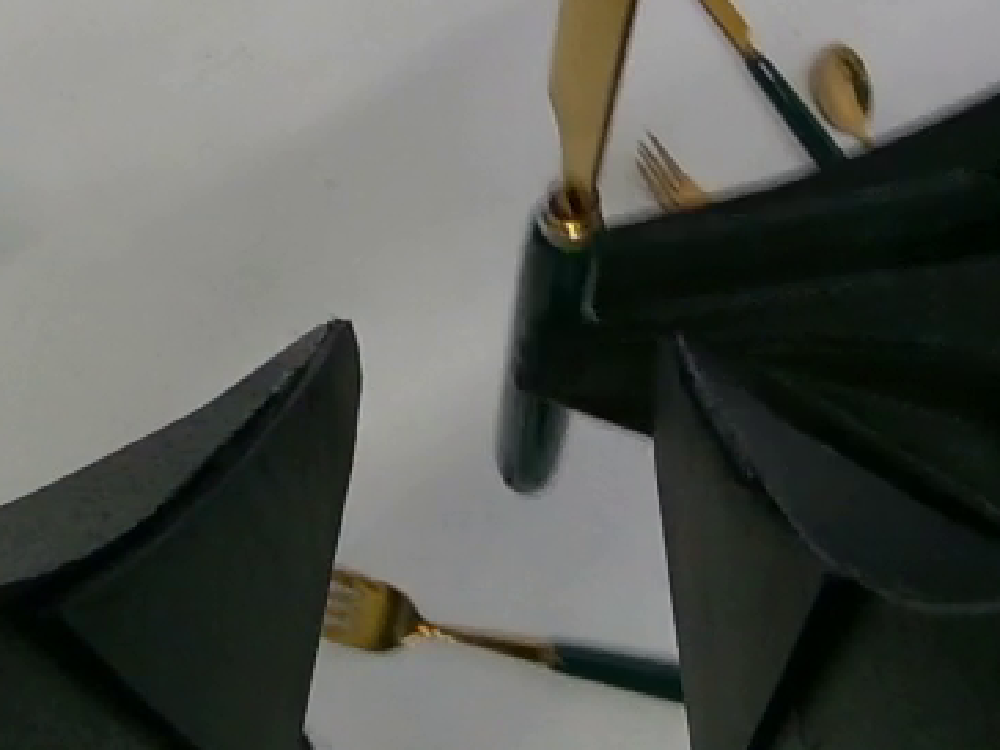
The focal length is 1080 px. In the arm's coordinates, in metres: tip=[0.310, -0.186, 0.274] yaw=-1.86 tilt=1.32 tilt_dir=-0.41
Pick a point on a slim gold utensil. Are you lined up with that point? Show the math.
Slim gold utensil: at (372, 614)
Where the gripper would land if it went straight down: (207, 549)
Offset right in the picture ≈ 0.061 m
Offset up in the picture ≈ -0.018 m
Picture right, in the arm's axes = (cos(yaw), sin(yaw)) = (cos(-1.86), sin(-1.86)) = (-0.285, -0.958)
Picture up, in the arm's axes = (-sin(yaw), cos(yaw)) = (0.958, -0.285)
Move = offset right * picture right + offset up * picture up = 0.061 * (-0.285, -0.958) + (-0.018) * (0.958, -0.285) = (-0.035, -0.053) m
Target = tip + move = (0.310, -0.186) + (-0.035, -0.053) = (0.275, -0.239) m
Distance to move = sqrt((-0.035)^2 + (-0.053)^2) = 0.064 m
Lined up (within 0.02 m)? 0.064 >= 0.02, so no
